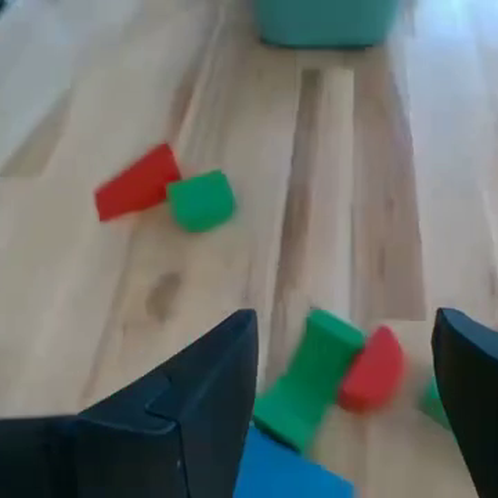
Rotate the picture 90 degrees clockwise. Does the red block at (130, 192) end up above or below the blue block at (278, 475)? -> Above
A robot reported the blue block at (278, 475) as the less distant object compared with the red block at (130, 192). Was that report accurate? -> Yes
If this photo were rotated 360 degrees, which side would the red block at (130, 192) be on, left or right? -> Left
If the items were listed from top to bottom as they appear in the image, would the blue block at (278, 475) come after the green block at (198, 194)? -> Yes
